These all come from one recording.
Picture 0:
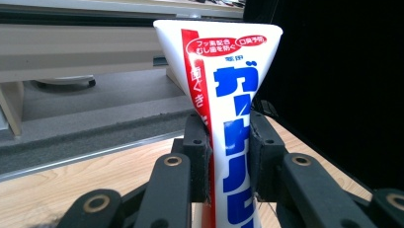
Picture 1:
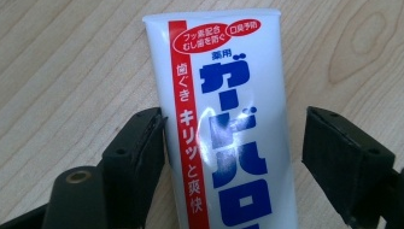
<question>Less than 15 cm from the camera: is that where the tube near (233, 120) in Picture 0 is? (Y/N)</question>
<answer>Y</answer>
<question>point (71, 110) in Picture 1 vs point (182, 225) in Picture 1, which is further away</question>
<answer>Point (71, 110) in Picture 1.</answer>
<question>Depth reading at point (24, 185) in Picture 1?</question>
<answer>Approximately 11.4 cm.</answer>
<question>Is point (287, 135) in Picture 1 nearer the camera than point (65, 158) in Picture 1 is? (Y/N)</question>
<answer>Y</answer>
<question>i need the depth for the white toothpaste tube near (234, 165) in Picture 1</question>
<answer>Maybe 9.3 cm.</answer>
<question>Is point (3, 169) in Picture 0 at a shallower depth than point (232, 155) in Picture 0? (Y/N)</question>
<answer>N</answer>
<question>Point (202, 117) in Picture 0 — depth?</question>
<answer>Estimated at 9.0 cm.</answer>
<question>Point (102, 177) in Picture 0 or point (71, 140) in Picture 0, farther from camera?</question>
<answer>Point (71, 140) in Picture 0.</answer>
